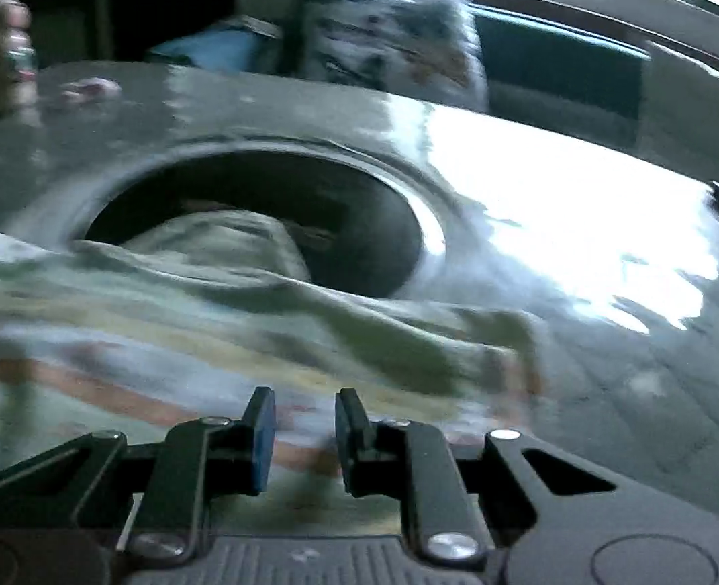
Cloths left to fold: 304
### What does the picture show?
A dark gripper is in front of a striped cloth draped over the edge of a round opening in a shiny grey surface.

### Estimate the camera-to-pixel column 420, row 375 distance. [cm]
20.2

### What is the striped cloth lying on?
The striped cloth is lying on the shiny grey surface, partly over the round opening.

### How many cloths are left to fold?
304 cloths

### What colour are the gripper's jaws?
Black or dark grey

